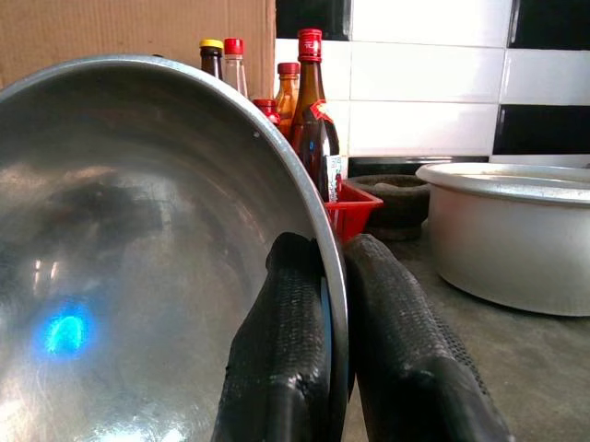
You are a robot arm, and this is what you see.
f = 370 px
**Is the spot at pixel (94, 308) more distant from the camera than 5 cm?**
Yes

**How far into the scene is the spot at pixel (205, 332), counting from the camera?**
12.2 cm

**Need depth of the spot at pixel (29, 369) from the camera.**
12.6 cm

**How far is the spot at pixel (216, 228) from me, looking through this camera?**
12.5 cm

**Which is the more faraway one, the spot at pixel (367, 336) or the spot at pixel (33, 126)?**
The spot at pixel (33, 126)

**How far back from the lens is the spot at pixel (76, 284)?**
13.4 cm

